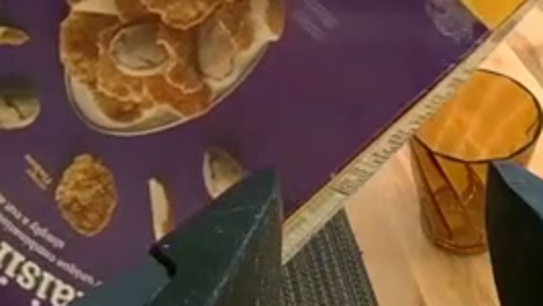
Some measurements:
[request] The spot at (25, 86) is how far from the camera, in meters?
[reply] Roughly 0.308 meters from the viewpoint.
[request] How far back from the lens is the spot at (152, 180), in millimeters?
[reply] It's 306 millimeters away.
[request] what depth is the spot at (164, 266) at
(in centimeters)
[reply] The depth is 7.3 centimeters.
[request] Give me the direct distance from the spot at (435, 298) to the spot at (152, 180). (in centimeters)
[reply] Just about 24.9 centimeters.
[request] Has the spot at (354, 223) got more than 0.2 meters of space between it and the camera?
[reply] yes
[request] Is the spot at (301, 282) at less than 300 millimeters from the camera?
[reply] no
